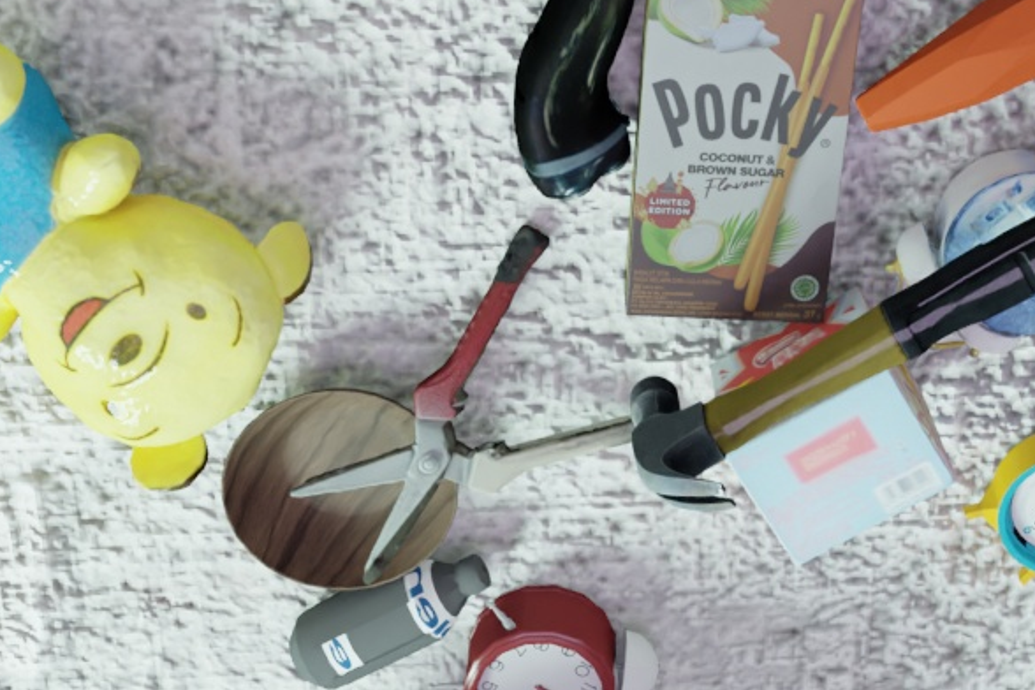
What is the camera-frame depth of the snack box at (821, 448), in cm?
82.3
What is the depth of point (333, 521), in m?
0.827
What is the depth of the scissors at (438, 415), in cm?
82.6
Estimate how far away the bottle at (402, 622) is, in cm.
86.8
